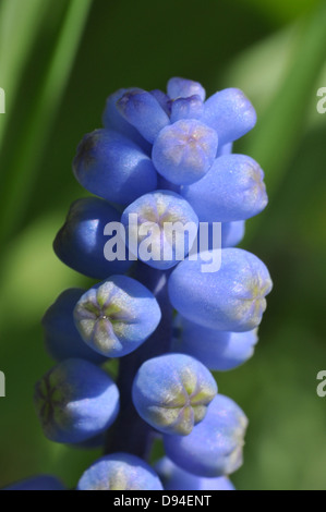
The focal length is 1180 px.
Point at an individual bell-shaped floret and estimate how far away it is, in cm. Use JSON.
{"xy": [221, 290], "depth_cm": 5.6}
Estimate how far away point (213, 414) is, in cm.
6.0
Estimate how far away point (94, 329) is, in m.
0.056
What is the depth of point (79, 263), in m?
0.058
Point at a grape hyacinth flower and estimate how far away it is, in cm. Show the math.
Pixel: (156, 293)
Edges: (136, 489), (179, 77)
Size in pixels = sqrt((179 - 136)**2 + (489 - 77)**2) = 414 px
Physical size ~ 2.0 cm
Depth = focal length * physical size / size in pixels = 1180 * 2.0 / 414 = 5.7 cm
